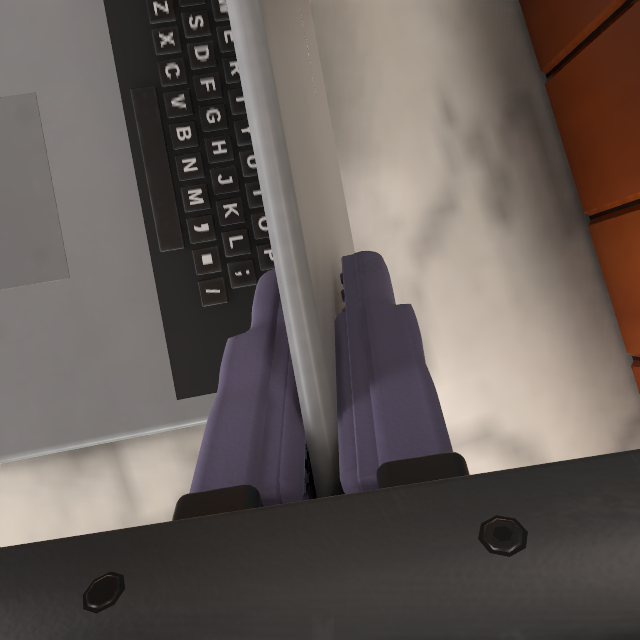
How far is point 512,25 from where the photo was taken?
13.48 inches

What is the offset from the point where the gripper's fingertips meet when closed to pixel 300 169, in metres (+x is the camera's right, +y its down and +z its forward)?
(-0.006, -0.025, -0.043)

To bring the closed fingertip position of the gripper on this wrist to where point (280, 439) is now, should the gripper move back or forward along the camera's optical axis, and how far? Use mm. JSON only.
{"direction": "back", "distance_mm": 61}

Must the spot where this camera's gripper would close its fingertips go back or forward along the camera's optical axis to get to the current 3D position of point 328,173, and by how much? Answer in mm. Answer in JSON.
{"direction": "forward", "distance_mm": 47}

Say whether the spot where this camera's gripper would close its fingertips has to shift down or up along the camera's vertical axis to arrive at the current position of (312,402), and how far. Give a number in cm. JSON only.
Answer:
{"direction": "down", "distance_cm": 1.7}

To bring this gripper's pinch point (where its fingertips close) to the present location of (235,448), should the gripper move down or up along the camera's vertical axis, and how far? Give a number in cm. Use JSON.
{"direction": "down", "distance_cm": 2.4}

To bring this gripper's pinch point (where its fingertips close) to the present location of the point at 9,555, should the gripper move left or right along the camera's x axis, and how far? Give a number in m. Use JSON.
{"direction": "left", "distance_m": 0.041}

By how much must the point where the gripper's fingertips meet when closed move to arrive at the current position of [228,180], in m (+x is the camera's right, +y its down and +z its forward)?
(-0.052, -0.071, 0.157)

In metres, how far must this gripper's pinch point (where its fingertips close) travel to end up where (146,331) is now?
0.182

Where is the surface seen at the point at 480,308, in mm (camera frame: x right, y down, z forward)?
(95, -7, 339)

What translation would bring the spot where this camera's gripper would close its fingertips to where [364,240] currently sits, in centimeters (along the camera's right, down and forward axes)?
(2.3, -4.2, 18.1)

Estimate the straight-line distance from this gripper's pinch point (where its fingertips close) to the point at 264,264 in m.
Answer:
0.164

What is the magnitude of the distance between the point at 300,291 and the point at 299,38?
0.117m

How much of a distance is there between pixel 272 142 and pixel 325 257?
4.0 centimetres

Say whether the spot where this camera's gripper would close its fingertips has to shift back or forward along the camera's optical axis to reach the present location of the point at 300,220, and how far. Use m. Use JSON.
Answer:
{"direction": "back", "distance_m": 0.057}

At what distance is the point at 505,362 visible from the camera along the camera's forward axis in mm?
340

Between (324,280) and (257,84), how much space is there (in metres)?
0.040

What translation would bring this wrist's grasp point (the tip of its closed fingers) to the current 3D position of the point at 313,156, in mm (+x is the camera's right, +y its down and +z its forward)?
(-4, -38, -5)

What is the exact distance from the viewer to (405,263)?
33.6cm

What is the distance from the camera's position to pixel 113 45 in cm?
30.8
